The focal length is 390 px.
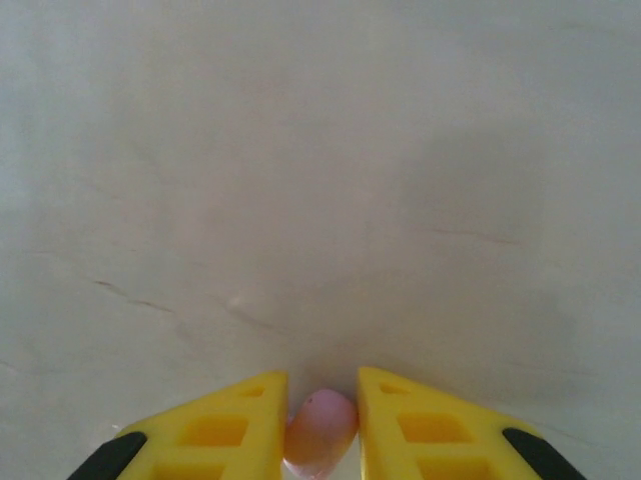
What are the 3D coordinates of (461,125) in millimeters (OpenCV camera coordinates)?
(29, -23, 79)

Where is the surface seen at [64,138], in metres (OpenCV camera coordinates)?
(-0.073, -0.030, 0.113)

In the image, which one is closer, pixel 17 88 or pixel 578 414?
pixel 578 414

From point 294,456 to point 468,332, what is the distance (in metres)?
0.046

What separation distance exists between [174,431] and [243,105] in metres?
0.070

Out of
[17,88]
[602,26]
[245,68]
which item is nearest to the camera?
[602,26]

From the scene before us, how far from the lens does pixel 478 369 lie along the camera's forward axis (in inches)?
3.32

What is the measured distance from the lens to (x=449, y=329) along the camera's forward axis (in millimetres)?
85

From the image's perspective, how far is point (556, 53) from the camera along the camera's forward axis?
0.072 metres

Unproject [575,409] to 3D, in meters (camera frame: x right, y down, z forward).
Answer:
(0.053, 0.034, 0.079)

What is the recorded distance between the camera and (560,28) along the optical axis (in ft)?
0.234

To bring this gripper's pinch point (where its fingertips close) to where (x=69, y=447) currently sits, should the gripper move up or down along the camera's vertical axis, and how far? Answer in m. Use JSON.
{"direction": "down", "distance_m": 0.034}

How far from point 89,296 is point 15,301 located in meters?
0.033

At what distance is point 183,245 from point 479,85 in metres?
0.079

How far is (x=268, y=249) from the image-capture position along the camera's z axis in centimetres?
9.6

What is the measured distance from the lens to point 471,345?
84mm

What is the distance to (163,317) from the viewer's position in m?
0.110

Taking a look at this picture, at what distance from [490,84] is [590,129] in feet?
0.065

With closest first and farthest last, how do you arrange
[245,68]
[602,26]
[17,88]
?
1. [602,26]
2. [245,68]
3. [17,88]

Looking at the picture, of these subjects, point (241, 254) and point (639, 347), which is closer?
point (639, 347)

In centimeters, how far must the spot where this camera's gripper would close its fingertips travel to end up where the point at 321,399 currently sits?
0.5

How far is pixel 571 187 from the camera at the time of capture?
0.243ft

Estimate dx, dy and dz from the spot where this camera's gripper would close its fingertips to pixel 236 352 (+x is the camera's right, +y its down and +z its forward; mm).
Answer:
(-22, -6, 11)

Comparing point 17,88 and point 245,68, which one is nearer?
point 245,68

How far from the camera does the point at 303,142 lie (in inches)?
3.54

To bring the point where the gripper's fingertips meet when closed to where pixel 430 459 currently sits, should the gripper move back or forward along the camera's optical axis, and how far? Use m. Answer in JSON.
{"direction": "back", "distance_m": 0.036}
